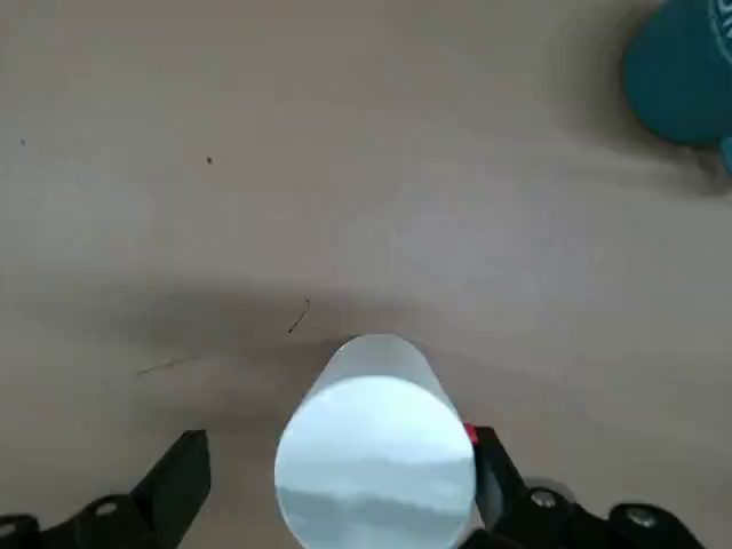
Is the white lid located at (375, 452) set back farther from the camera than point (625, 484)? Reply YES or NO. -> NO
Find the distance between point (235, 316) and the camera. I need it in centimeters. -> 23.6
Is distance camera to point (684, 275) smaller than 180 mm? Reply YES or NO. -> NO
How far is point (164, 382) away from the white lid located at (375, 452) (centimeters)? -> 15.9
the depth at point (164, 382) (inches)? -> 9.3
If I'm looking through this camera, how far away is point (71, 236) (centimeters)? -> 23.8
